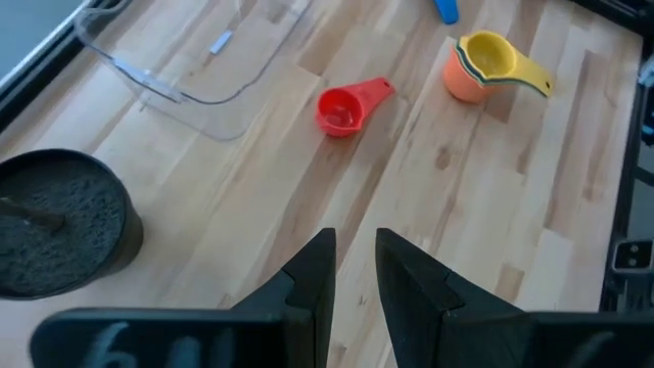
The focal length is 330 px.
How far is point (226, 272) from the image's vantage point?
0.361 m

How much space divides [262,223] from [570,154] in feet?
1.489

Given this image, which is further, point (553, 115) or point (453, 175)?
point (553, 115)

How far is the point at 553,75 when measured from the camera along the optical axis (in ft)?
1.722

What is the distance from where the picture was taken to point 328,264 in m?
0.079

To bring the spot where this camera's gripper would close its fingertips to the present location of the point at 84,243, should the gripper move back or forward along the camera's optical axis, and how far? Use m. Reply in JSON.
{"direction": "forward", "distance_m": 0.163}

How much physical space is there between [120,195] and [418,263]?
283 millimetres

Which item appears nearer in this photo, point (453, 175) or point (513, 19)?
point (453, 175)

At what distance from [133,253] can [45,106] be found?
21.4 cm

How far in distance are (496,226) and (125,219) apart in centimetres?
41.6

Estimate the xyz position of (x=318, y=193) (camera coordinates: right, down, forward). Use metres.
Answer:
(-0.013, 0.008, 0.403)

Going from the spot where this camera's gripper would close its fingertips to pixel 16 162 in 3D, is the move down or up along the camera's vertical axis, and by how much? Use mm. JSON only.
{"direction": "up", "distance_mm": 40}

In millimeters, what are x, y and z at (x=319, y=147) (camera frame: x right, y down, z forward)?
(-12, -50, 421)

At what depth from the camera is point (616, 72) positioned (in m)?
0.550

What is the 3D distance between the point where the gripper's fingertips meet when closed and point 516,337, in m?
0.071

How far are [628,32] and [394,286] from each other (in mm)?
780

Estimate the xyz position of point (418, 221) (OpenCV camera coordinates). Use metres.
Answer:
(0.111, 0.043, 0.412)

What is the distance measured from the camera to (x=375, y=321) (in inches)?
14.53

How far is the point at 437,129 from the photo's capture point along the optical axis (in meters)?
0.458

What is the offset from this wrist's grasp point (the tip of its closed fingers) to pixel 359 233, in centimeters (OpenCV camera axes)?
(2.6, 3.7, 28.7)

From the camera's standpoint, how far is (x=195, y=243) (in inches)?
14.35

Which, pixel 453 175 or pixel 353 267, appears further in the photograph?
pixel 453 175

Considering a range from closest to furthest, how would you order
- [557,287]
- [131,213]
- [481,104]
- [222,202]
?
[131,213], [222,202], [557,287], [481,104]

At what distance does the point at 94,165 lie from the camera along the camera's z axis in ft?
0.933

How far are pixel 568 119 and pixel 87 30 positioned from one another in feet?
2.249

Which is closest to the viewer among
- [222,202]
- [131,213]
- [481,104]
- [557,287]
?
[131,213]

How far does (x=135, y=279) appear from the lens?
34.5 cm
